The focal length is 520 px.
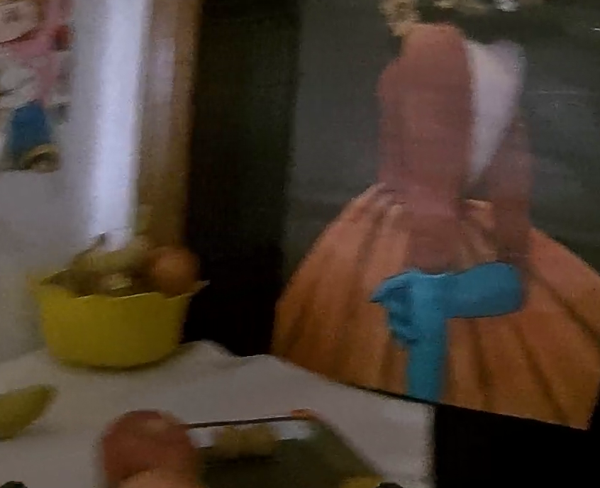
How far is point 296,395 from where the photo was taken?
1.918 ft

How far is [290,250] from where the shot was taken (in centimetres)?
91.2

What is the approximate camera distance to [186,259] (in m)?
0.60

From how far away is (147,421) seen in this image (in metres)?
0.32

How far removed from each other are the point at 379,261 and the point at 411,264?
0.06 meters

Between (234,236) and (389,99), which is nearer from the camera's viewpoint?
(389,99)

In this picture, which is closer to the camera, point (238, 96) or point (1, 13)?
point (1, 13)

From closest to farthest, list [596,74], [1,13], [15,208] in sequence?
[1,13] < [15,208] < [596,74]

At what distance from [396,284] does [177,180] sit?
0.40 m

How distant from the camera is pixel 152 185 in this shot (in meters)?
0.71

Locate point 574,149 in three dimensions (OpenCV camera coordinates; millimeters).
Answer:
(466, -181, 798)

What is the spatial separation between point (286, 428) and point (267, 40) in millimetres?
696

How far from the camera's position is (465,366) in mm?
853

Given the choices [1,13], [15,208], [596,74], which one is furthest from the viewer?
[596,74]

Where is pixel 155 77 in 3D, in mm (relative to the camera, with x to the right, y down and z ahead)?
(-192, -243, 704)

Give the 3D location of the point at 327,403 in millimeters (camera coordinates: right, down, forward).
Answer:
(33, 177, 571)

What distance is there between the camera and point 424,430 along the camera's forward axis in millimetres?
528

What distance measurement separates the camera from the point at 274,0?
892 millimetres

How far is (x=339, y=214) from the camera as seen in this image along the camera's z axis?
2.921ft

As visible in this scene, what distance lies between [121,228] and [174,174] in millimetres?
118

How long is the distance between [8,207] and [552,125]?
82.5 cm

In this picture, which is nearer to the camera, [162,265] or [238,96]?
[162,265]

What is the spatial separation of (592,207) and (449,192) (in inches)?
10.08
